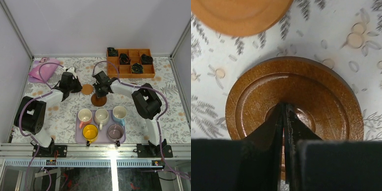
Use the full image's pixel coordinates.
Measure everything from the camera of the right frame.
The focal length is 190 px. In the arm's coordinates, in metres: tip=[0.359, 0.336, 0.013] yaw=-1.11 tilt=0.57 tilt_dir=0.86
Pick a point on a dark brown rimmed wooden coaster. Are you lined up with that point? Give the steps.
Dark brown rimmed wooden coaster: pixel (330, 105)
Spot straight below the gripper: (286, 103)
Gap right in the image ≈ 0.034 m
Gap up in the image ≈ 0.006 m
Image right, in the arm's axes = (cos(yaw), sin(yaw)) = (cos(-1.11), sin(-1.11)) = (0.445, -0.896)
Image up, in the arm's axes = (-sin(yaw), cos(yaw)) = (0.896, 0.445)
Move = gap right * image right + gap up * image up = 0.034 * (0.445, -0.896) + 0.006 * (0.896, 0.445) = (0.021, -0.028) m
Target = tip + move = (0.359, 0.336) + (0.021, -0.028) = (0.380, 0.308) m
Distance to move = sqrt(0.021^2 + (-0.028)^2) = 0.035 m
Lined up (within 0.02 m)? 0.035 >= 0.02, so no
